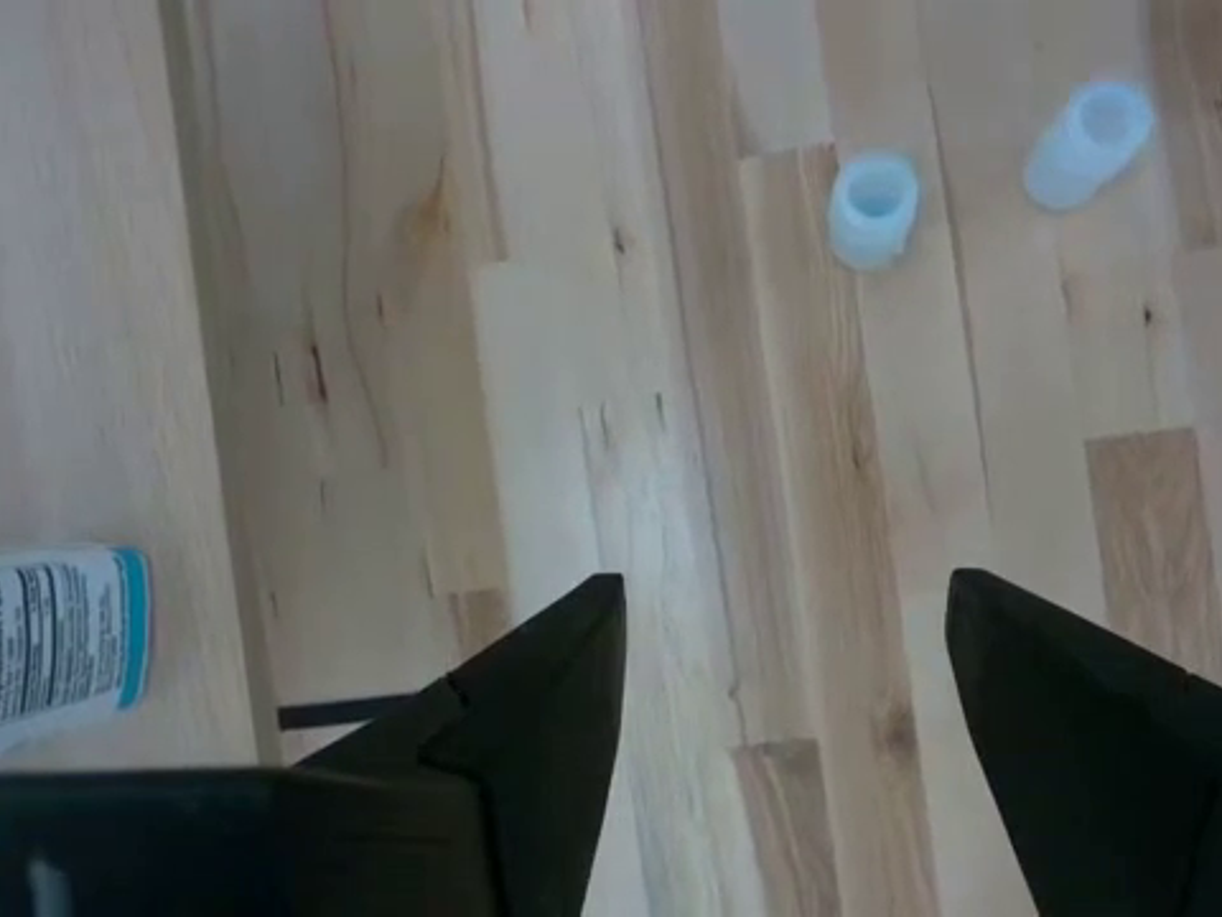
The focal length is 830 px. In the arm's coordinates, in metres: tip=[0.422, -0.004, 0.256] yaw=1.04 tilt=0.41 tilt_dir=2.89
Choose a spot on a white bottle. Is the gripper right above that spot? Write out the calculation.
White bottle: pixel (14, 655)
Going straight down, the gripper lands at: (805, 536)
Offset right in the picture ≈ -0.192 m
Offset up in the picture ≈ -0.023 m
Picture right, in the arm's axes = (cos(yaw), sin(yaw)) = (cos(1.04), sin(1.04)) = (0.506, 0.862)
Picture up, in the arm's axes = (-sin(yaw), cos(yaw)) = (-0.862, 0.506)
Move = offset right × picture right + offset up × picture up = -0.192 × (0.506, 0.862) + (-0.023) × (-0.862, 0.506) = (-0.077, -0.177) m
Goal = tip + move = (0.422, -0.004) + (-0.077, -0.177) = (0.345, -0.181) m
Length of the move = √((-0.077)² + (-0.177)²) = 0.193 m
Lined up (within 0.02 m)? 0.193 ≥ 0.02, so no
